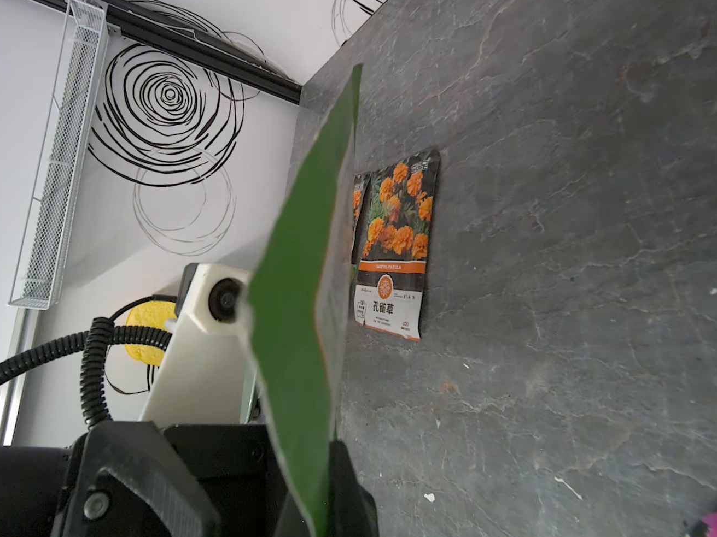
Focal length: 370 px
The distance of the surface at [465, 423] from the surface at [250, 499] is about 180 millimetres.
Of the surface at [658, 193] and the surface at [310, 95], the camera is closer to the surface at [658, 193].
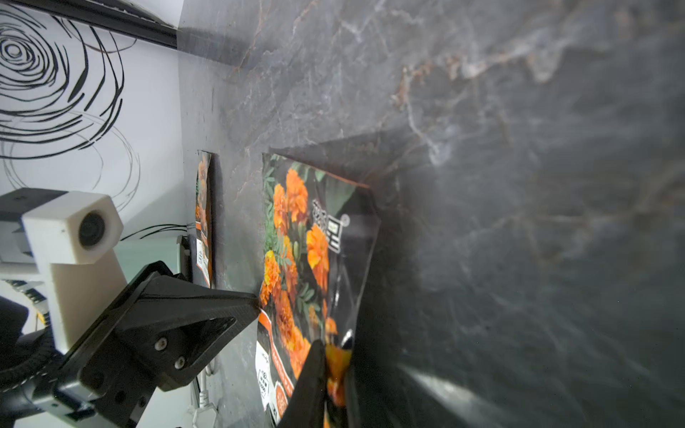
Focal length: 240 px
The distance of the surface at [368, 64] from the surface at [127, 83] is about 661 millimetres.
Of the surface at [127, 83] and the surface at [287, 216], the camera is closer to the surface at [287, 216].
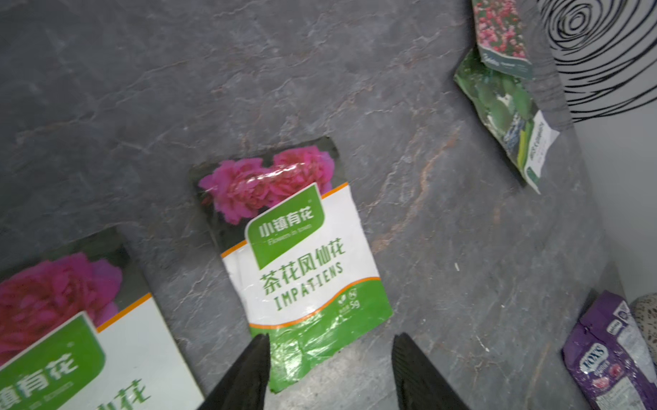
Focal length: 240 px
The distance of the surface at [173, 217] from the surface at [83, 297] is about 54 millimetres.
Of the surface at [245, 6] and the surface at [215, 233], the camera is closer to the surface at [215, 233].
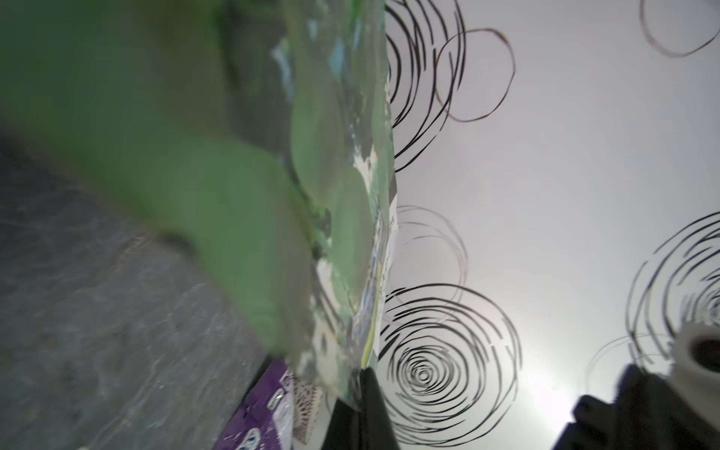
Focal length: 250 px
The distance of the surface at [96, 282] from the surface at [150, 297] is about 29 millimetres.
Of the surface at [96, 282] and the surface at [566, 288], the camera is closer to the surface at [96, 282].
